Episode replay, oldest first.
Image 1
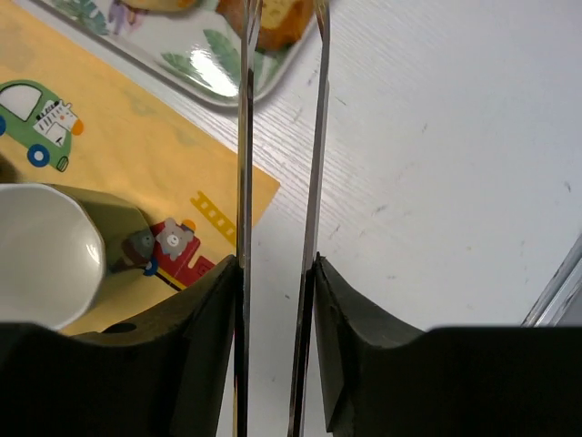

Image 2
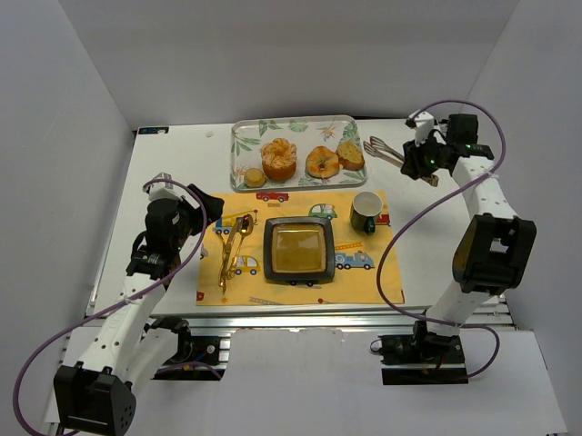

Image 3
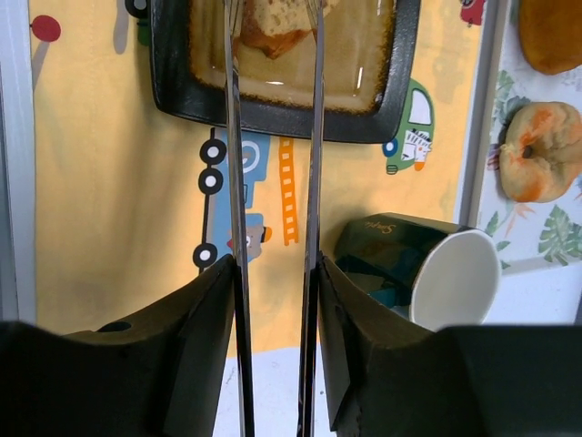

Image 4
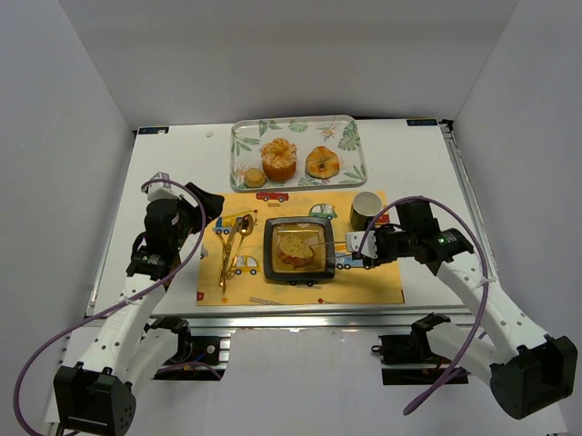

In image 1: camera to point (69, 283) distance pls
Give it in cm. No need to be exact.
20

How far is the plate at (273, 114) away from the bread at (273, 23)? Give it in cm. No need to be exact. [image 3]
6

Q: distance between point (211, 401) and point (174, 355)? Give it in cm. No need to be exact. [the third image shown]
4

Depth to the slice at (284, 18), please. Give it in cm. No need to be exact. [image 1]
26

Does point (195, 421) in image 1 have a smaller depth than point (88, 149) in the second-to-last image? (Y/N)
Y

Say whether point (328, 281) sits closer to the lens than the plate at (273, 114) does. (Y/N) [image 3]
Y

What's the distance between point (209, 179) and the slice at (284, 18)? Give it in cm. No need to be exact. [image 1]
14

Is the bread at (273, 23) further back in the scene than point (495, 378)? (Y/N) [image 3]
Y

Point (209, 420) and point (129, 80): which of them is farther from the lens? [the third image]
point (129, 80)

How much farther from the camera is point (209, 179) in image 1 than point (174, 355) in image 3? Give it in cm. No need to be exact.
23

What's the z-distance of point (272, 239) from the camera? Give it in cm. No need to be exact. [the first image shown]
31

